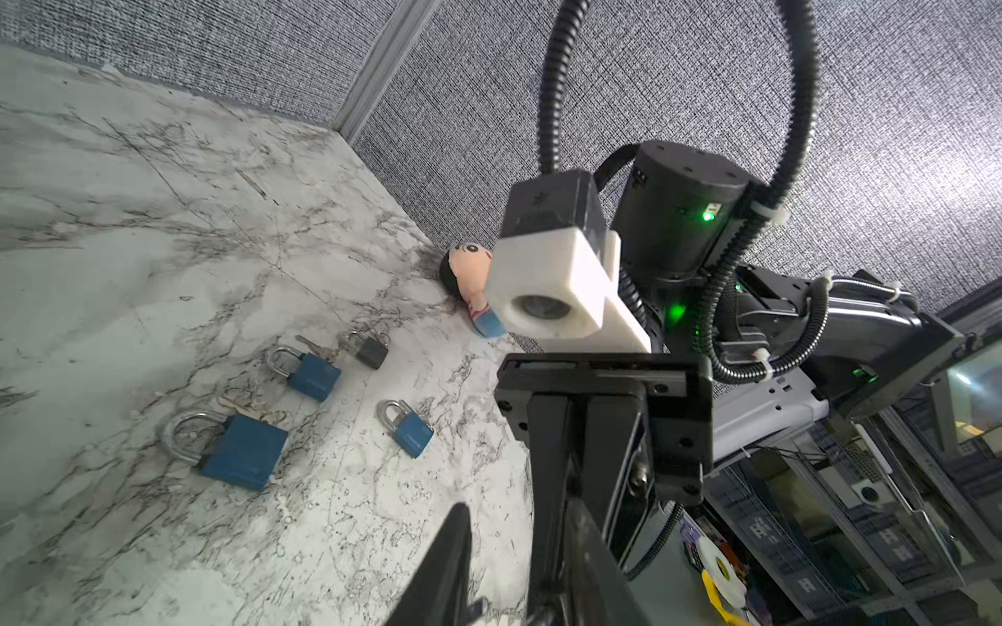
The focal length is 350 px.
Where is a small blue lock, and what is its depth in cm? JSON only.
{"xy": [412, 433], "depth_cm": 37.4}
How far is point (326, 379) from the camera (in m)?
0.34
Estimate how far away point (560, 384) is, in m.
0.16
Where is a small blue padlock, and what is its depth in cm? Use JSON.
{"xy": [314, 379], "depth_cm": 32.8}
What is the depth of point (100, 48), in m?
0.40
